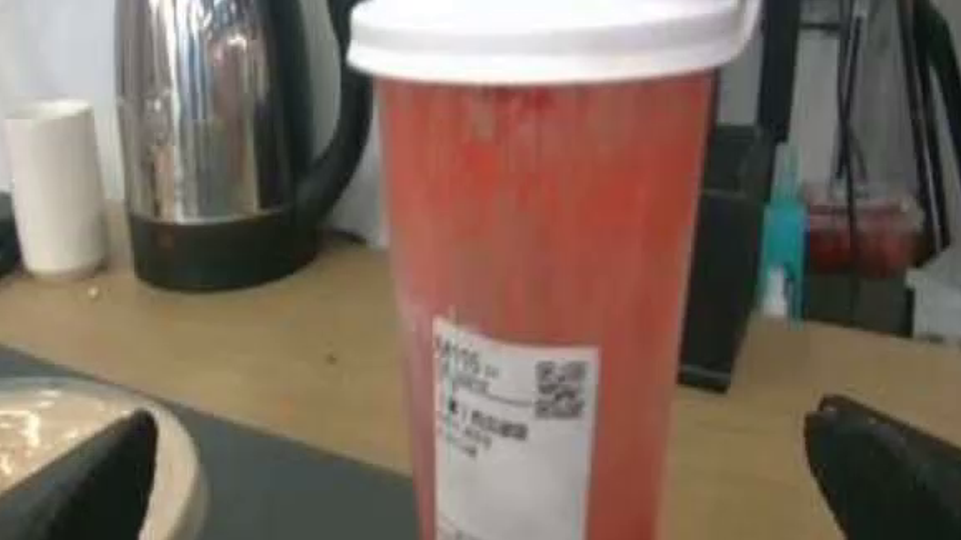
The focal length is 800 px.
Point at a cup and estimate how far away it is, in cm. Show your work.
Position in the image: (50, 139)
Edge pixels: (12, 196), (102, 183)
Span in pixels = sqrt((102 - 12)**2 + (196 - 183)**2) = 91 px
Actual span ~ 6.8 cm
Distance = focal length * actual span / span in pixels = 800 * 6.8 / 91 = 59.8 cm
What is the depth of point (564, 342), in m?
0.17
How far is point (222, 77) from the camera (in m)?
0.58
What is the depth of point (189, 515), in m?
0.25
